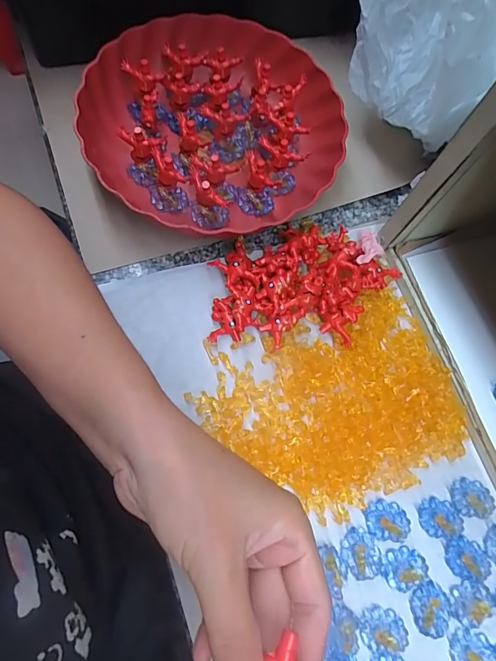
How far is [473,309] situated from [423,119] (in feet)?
0.580

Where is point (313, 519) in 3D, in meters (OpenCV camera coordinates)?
(0.052, 0.153, 0.334)

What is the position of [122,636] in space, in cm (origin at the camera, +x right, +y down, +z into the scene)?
(-11.6, 28.4, 37.6)

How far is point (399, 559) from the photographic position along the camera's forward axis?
33.2cm

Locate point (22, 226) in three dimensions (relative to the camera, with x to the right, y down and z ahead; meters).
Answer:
(-0.132, -0.060, 0.240)

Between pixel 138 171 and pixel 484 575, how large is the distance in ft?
1.506

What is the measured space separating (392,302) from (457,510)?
0.619ft

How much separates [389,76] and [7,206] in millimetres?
336

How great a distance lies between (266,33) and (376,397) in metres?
0.356

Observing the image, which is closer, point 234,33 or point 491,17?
point 491,17

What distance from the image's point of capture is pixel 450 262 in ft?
1.320

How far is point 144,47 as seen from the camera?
42.7 cm

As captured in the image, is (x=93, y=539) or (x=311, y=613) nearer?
(x=311, y=613)

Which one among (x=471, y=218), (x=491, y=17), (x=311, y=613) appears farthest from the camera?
(x=471, y=218)

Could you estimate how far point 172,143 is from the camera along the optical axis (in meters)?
0.429

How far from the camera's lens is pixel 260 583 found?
18.2 cm

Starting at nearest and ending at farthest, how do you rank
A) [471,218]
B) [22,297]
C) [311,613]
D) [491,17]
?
[311,613]
[22,297]
[491,17]
[471,218]

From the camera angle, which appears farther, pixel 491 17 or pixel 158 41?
pixel 158 41

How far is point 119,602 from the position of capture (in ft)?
1.268

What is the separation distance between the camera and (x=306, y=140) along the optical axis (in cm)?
43.1

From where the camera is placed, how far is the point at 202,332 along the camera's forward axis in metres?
0.372

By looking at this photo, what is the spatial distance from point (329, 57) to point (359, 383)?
15.81 inches

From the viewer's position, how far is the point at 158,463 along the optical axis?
16.1cm
